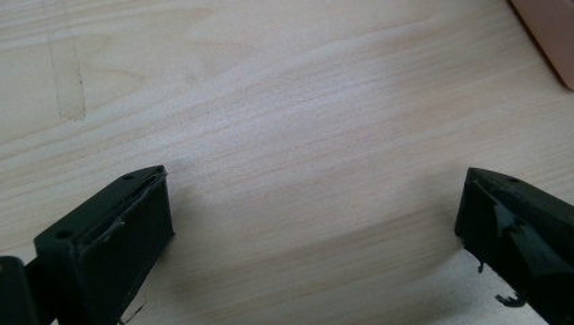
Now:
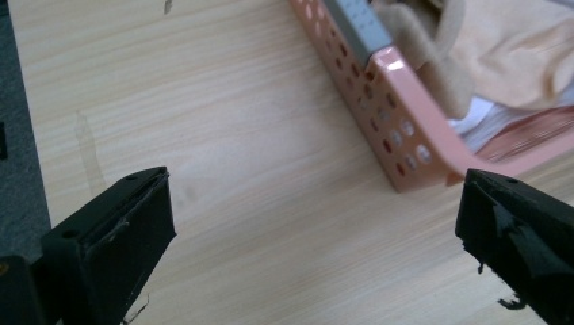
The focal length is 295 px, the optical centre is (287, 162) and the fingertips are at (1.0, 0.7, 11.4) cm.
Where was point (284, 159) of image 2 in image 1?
[371, 24]
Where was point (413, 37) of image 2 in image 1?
out of view
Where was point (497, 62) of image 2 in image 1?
out of view
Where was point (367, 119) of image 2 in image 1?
out of view
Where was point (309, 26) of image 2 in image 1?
out of view
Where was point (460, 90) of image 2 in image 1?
out of view
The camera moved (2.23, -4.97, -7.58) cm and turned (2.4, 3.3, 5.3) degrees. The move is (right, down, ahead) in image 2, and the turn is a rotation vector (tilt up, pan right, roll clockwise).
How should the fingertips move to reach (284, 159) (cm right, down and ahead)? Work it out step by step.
In image 1: (371, 24)
Lens distortion: small
With the camera's turn undone = (371, 24) rotated by (-2.4, -3.3, -5.3) degrees = (340, 34)
Parallax in y = 34 - 159 = -125 px
Pixels from centre = 34 - 162 = -128 px
Depth = (focal length * move down - pixels from centre * move ahead) / parallax = (295 * (-4.97) - (-128) * (-7.58)) / (-125) = (-1466.15 - 970.24) / (-125) = -2436.39 / (-125) = 19.5 cm
Right of the camera = (x - centre x) * depth / focal length = (284 - 287) * 19.5 / 295 = -0.2 cm
Down from the camera = (y - centre y) * depth / focal length = (159 - 162) * 19.5 / 295 = -0.2 cm
From the fingertips = (right, down, depth) - fingertips = (-0.2, -0.2, 19.5) - (1.0, 0.7, 11.4) = (-1.2, -0.9, 8.1) cm
If I closed now, would that point be between the fingertips? no
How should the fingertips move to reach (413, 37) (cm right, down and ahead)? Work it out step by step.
In image 1: out of view, so can't triangulate
Depth by eye ≈ 12.1 cm
Right of the camera = (x - centre x) * depth / focal length = (413 - 287) * 12.1 / 295 = 5.2 cm
Down from the camera = (y - centre y) * depth / focal length = (37 - 162) * 12.1 / 295 = -5.1 cm
From the fingertips = (right, down, depth) - fingertips = (5.2, -5.1, 12.1) - (1.0, 0.7, 11.4) = (4.2, -5.8, 0.7) cm
If I closed now, would that point be between the fingertips? no
